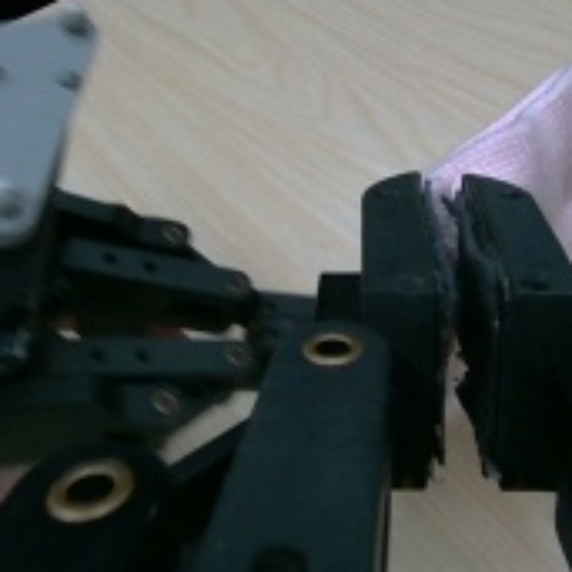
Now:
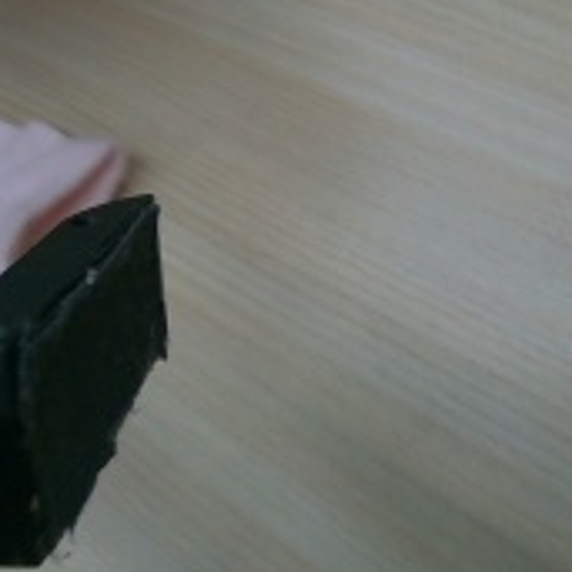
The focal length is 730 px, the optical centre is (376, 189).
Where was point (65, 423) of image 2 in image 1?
on the gripper
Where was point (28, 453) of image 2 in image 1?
on the gripper
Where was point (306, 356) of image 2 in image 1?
out of view
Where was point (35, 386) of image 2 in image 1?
on the gripper
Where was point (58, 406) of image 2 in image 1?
on the gripper
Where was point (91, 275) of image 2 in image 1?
on the gripper
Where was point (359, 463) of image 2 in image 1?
out of view
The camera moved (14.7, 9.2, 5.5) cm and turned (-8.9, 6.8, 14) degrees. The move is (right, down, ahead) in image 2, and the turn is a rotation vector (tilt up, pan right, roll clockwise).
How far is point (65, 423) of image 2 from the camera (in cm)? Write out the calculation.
Match in image 1: it moves with the camera, so can't triangulate
Estimated depth: about 6.8 cm
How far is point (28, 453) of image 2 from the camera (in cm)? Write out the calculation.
Match in image 1: it moves with the camera, so can't triangulate
Estimated depth: about 6.2 cm
